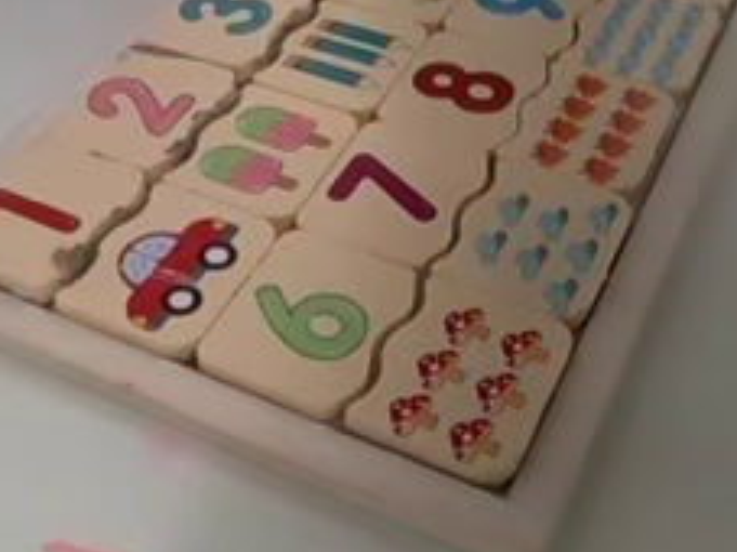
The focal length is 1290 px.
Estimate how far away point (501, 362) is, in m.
0.21
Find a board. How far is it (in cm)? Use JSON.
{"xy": [371, 254], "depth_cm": 23.3}
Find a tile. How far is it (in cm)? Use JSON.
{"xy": [293, 342], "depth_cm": 21.7}
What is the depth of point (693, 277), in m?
0.23
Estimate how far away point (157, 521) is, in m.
0.20
